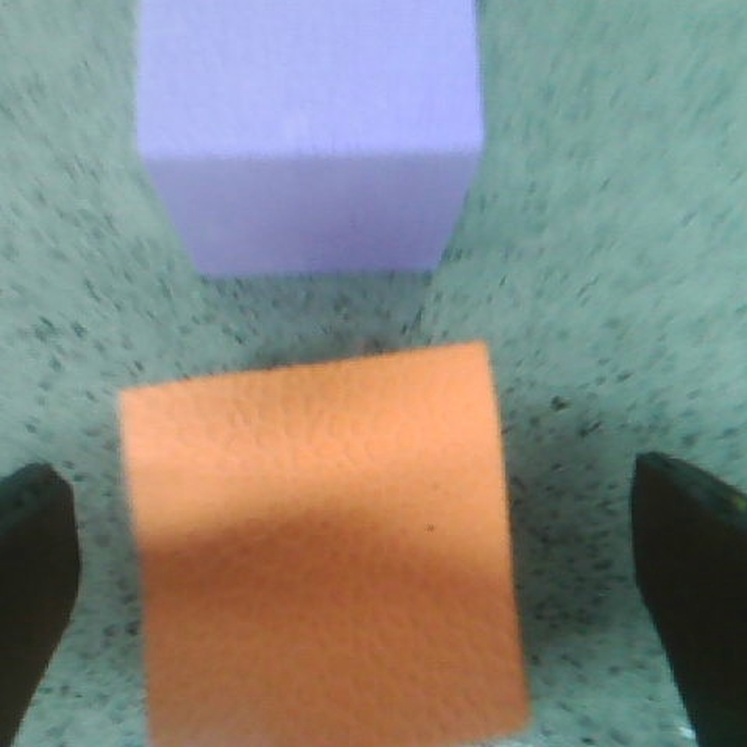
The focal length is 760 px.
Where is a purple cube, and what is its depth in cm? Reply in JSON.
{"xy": [312, 127], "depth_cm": 13.4}
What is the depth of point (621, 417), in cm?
18.3
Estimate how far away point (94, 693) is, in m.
0.165
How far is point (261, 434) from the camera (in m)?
0.119
